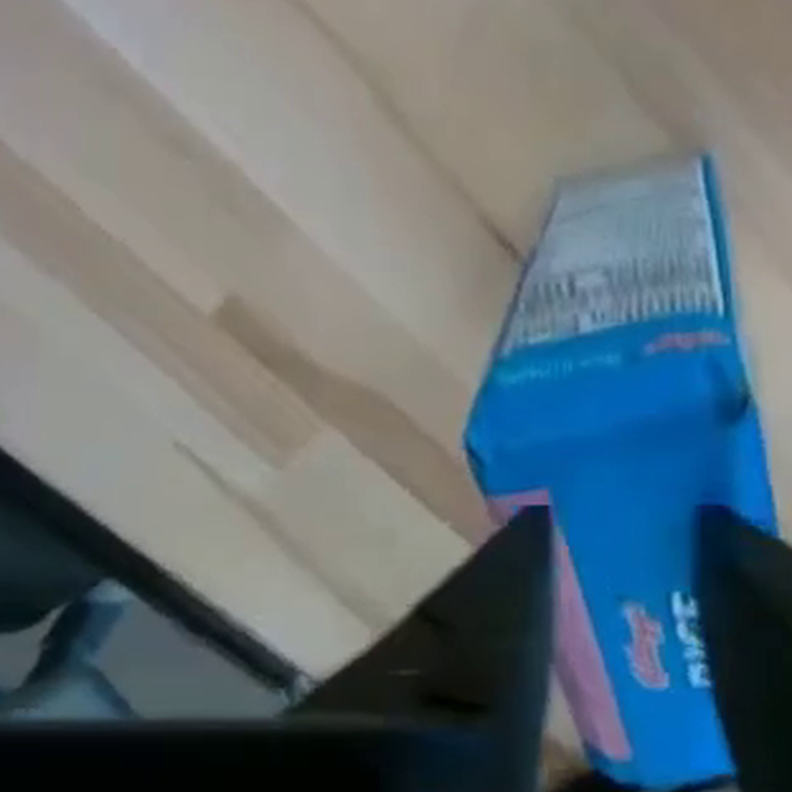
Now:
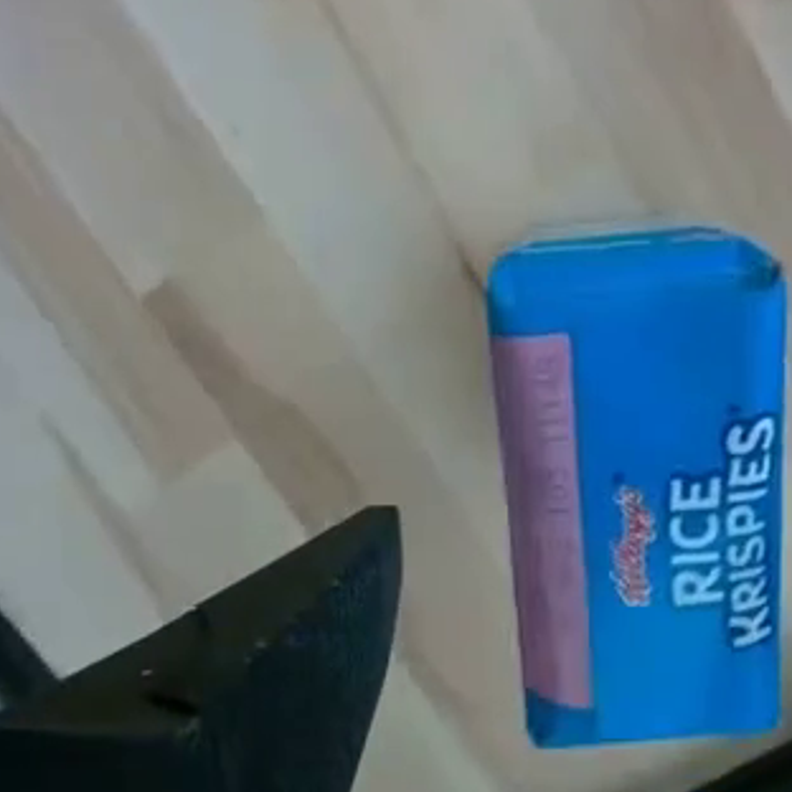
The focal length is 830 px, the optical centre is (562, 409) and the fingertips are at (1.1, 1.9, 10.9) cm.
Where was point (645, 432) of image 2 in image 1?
[640, 559]
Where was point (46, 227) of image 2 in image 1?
[110, 267]
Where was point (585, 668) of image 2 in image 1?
[620, 734]
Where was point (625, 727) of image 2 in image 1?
[662, 770]
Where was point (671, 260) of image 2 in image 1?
[641, 380]
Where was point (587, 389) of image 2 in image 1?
[576, 535]
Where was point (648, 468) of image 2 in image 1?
[647, 587]
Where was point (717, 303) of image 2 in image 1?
[689, 433]
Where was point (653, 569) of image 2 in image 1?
[667, 662]
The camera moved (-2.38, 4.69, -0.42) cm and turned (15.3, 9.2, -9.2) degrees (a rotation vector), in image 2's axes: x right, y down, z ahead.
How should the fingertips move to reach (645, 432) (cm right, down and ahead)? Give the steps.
In image 1: (640, 559)
Lens distortion: small
With the camera's turn undone = (640, 559) rotated by (-15.3, -9.2, 9.2) degrees = (461, 806)
Parallax in y = 806 − 432 = 374 px
Pixels from centre = 806 − 409 = 397 px
Depth = (focal length × move down − pixels from centre × move ahead) / parallax = (830 × 4.69 − 397 × (-0.42)) / 374 = (3892.7 − (-166.74)) / 374 = 4059.44 / 374 = 10.9 cm
Right of the camera = (x − centre x) × depth / focal length = (645 − 562) × 10.9 / 830 = 1.1 cm
Down from the camera = (y − centre y) × depth / focal length = (432 − 409) × 10.9 / 830 = 0.3 cm
From the fingertips = (right, down, depth) − fingertips = (1.1, 0.3, 10.9) − (1.1, 1.9, 10.9) = (0.0, -1.6, 0.0) cm
Is that point where the fingertips would close? maybe
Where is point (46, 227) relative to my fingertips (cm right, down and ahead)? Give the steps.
In image 1: (110, 267)
Lens distortion: small
With the camera's turn undone = (110, 267) rotated by (-15.3, -9.2, 9.2) degrees = (-54, 399)
Parallax in y = 399 − 227 = 172 px
Pixels from centre = 399 − 409 = -10 px
Depth = (focal length × move down − pixels from centre × move ahead) / parallax = (830 × 4.69 − (-10) × (-0.42)) / 172 = (3892.7 − 4.2) / 172 = 3888.5 / 172 = 22.6 cm
Right of the camera ≈ -14.2 cm
Down from the camera ≈ -5.0 cm
From the fingertips = (right, down, depth) − fingertips = (-14.2, -5.0, 22.6) − (1.1, 1.9, 10.9) = (-15.3, -6.9, 11.7) cm
Is that point where the fingertips would close? no
